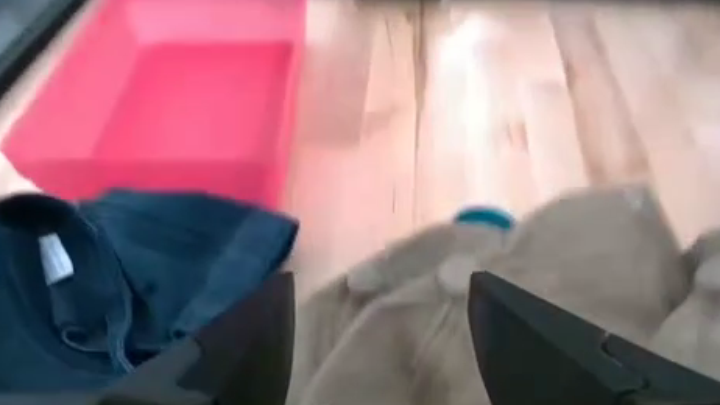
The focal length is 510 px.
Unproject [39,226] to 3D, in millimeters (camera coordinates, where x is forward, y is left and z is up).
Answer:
(308, 203, -15)

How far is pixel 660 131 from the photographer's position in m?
0.435

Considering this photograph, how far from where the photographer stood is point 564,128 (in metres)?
0.438

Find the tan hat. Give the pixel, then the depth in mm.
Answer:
[585,268], 181 mm

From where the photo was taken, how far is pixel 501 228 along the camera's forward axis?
0.282m

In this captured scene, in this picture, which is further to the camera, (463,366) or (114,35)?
(114,35)

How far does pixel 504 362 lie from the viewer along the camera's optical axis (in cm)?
8.9

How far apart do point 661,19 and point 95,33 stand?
0.571 m

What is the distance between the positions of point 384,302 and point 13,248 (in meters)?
0.237

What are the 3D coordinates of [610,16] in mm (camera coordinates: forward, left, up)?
(559, -271, 202)

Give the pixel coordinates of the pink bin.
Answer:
[162,97]

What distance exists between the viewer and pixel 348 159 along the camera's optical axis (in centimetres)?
41.1

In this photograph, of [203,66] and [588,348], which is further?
[203,66]

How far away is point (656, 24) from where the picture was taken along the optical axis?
547 mm

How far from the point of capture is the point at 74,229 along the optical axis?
0.312 meters

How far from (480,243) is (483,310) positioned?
165 millimetres

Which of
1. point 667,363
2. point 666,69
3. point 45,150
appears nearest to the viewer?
point 667,363

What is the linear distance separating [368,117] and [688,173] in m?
0.259

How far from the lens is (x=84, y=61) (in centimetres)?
41.5
